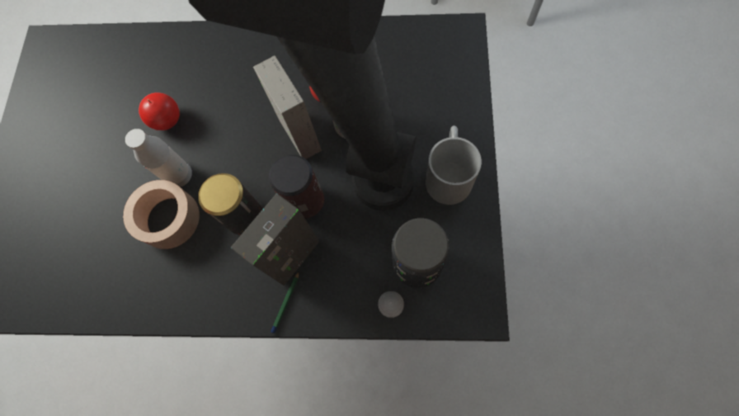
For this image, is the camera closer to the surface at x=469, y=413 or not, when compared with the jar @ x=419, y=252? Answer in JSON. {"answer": false}
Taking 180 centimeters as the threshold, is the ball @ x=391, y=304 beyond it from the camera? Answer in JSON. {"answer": false}
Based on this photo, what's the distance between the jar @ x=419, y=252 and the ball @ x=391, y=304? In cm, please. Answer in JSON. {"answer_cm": 11.7}
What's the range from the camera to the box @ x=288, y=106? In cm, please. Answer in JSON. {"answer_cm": 67.4}
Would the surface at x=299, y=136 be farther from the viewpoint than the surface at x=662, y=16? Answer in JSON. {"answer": false}
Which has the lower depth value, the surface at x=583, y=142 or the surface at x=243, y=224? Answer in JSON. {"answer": "surface at x=243, y=224"}
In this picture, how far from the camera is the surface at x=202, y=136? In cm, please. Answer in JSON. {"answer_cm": 85.6}
